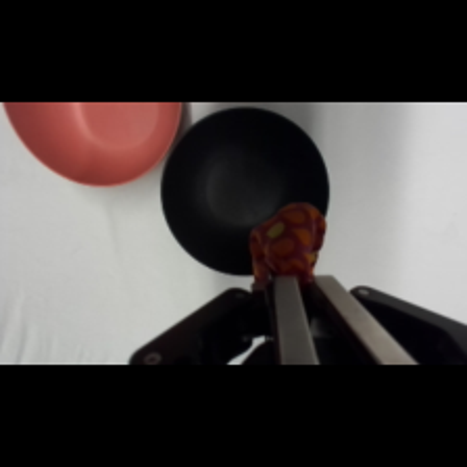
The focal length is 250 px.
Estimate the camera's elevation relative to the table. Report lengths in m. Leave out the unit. 0.324
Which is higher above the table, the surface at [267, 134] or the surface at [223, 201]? surface at [267, 134]
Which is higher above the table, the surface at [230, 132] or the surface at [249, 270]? surface at [249, 270]
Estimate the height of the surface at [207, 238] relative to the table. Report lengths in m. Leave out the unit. 0.028
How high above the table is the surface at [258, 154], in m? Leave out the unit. 0.000
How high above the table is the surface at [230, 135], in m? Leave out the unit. 0.017
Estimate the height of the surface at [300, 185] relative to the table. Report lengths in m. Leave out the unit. 0.023
